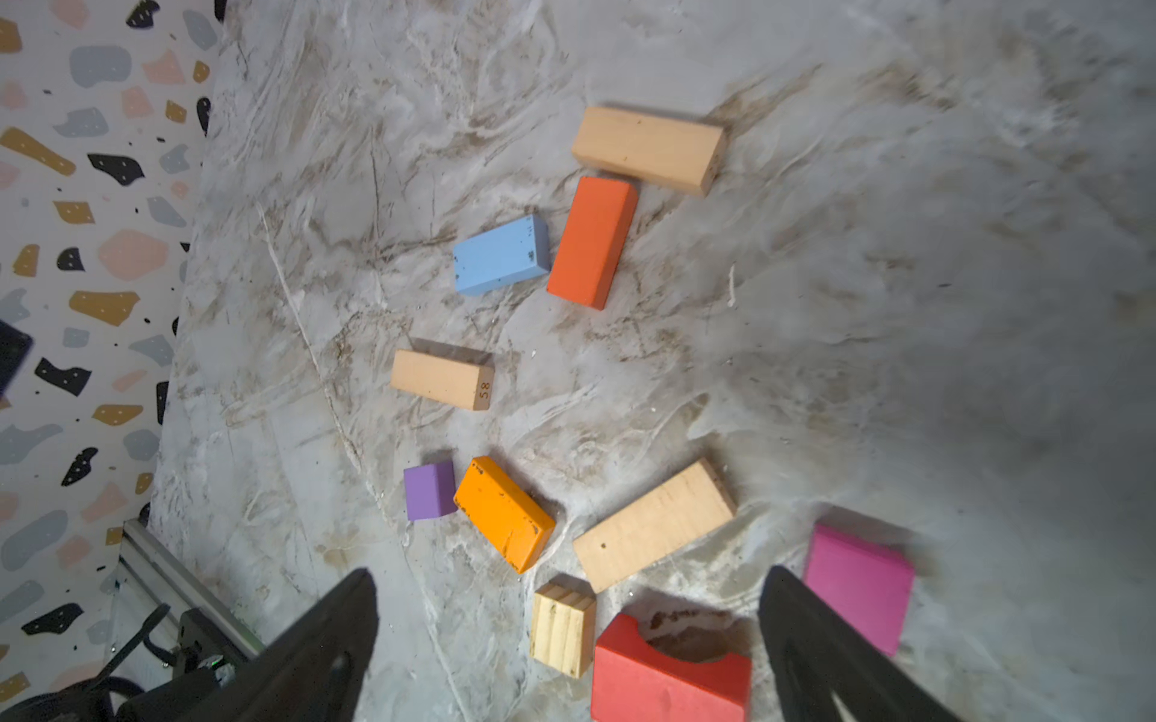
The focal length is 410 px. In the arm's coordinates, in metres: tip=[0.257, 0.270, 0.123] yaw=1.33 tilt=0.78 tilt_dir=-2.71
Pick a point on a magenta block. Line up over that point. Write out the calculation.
Magenta block: at (861, 575)
Where the gripper would land: (681, 506)
Offset right in the image: about 0.063 m
Offset up in the image: about -0.016 m
Image right, in the arm's axes = (cos(yaw), sin(yaw)) = (cos(1.33), sin(1.33)) = (0.238, 0.971)
Image up, in the arm's axes = (-sin(yaw), cos(yaw)) = (-0.971, 0.238)
Move = offset right * image right + offset up * image up = 0.063 * (0.238, 0.971) + (-0.016) * (-0.971, 0.238) = (0.031, 0.057) m
New position = tip + move = (0.257, 0.270) + (0.031, 0.057) = (0.288, 0.327) m
Length of the move = sqrt(0.031^2 + 0.057^2) = 0.065 m
Lined up to begin with (within 0.02 m)? 0.065 >= 0.02, so no
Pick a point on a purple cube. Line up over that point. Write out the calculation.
Purple cube: at (427, 479)
Where the gripper would land: (681, 506)
Offset right in the image: about -0.154 m
Offset up in the image: about -0.001 m
Image right, in the arm's axes = (cos(yaw), sin(yaw)) = (cos(1.33), sin(1.33)) = (0.238, 0.971)
Image up, in the arm's axes = (-sin(yaw), cos(yaw)) = (-0.971, 0.238)
Move = offset right * image right + offset up * image up = -0.154 * (0.238, 0.971) + (-0.001) * (-0.971, 0.238) = (-0.036, -0.150) m
New position = tip + move = (0.257, 0.270) + (-0.036, -0.150) = (0.221, 0.120) m
Length of the move = sqrt((-0.036)^2 + (-0.150)^2) = 0.154 m
Lined up to begin with (within 0.02 m)? 0.154 >= 0.02, so no
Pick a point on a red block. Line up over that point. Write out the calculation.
Red block: at (648, 688)
Where the gripper would land: (681, 506)
Offset right in the image: about -0.011 m
Offset up in the image: about -0.064 m
Image right, in the arm's axes = (cos(yaw), sin(yaw)) = (cos(1.33), sin(1.33)) = (0.238, 0.971)
Image up, in the arm's axes = (-sin(yaw), cos(yaw)) = (-0.971, 0.238)
Move = offset right * image right + offset up * image up = -0.011 * (0.238, 0.971) + (-0.064) * (-0.971, 0.238) = (0.060, -0.026) m
New position = tip + move = (0.257, 0.270) + (0.060, -0.026) = (0.317, 0.244) m
Length of the move = sqrt(0.060^2 + (-0.026)^2) = 0.065 m
Lined up to begin with (within 0.02 m)? 0.065 >= 0.02, so no
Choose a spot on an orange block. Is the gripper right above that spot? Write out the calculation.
Orange block: at (599, 219)
Where the gripper would land: (681, 506)
Offset right in the image: about -0.036 m
Offset up in the image: about 0.129 m
Image right, in the arm's axes = (cos(yaw), sin(yaw)) = (cos(1.33), sin(1.33)) = (0.238, 0.971)
Image up, in the arm's axes = (-sin(yaw), cos(yaw)) = (-0.971, 0.238)
Move = offset right * image right + offset up * image up = -0.036 * (0.238, 0.971) + 0.129 * (-0.971, 0.238) = (-0.134, -0.004) m
New position = tip + move = (0.257, 0.270) + (-0.134, -0.004) = (0.123, 0.266) m
Length of the move = sqrt((-0.134)^2 + (-0.004)^2) = 0.134 m
Lined up (within 0.02 m)? 0.134 >= 0.02, so no
